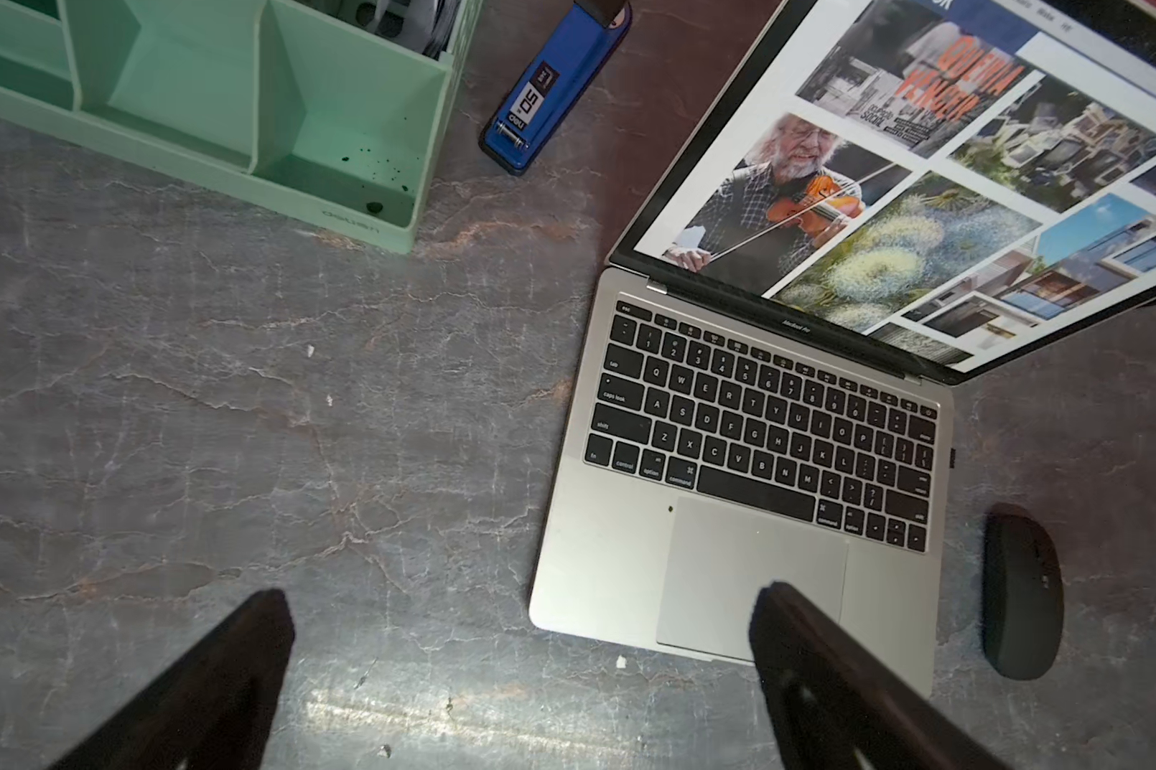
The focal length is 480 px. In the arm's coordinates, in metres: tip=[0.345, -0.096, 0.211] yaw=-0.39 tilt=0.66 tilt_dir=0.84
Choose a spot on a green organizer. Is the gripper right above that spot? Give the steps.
Green organizer: at (135, 58)
Going straight down, the gripper lands at: (438, 478)
Gap right in the image ≈ -0.162 m
Gap up in the image ≈ 0.207 m
Image right, in the arm's axes = (cos(yaw), sin(yaw)) = (cos(-0.39), sin(-0.39)) = (0.925, -0.380)
Image up, in the arm's axes = (-sin(yaw), cos(yaw)) = (0.380, 0.925)
Move = gap right * image right + gap up * image up = -0.162 * (0.925, -0.380) + 0.207 * (0.380, 0.925) = (-0.071, 0.253) m
New position = tip + move = (0.345, -0.096) + (-0.071, 0.253) = (0.274, 0.157) m
Length of the move = sqrt((-0.071)^2 + 0.253^2) = 0.263 m
Lined up (within 0.02 m)? 0.263 >= 0.02, so no
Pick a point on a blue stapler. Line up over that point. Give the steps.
Blue stapler: at (546, 87)
Going straight down, the gripper lands at: (438, 478)
Gap right in the image ≈ 0.056 m
Gap up in the image ≈ 0.217 m
Image right, in the arm's axes = (cos(yaw), sin(yaw)) = (cos(-0.39), sin(-0.39)) = (0.925, -0.380)
Image up, in the arm's axes = (-sin(yaw), cos(yaw)) = (0.380, 0.925)
Move = gap right * image right + gap up * image up = 0.056 * (0.925, -0.380) + 0.217 * (0.380, 0.925) = (0.134, 0.179) m
New position = tip + move = (0.345, -0.096) + (0.134, 0.179) = (0.479, 0.083) m
Length of the move = sqrt(0.134^2 + 0.179^2) = 0.224 m
Lined up to begin with (within 0.02 m)? 0.224 >= 0.02, so no
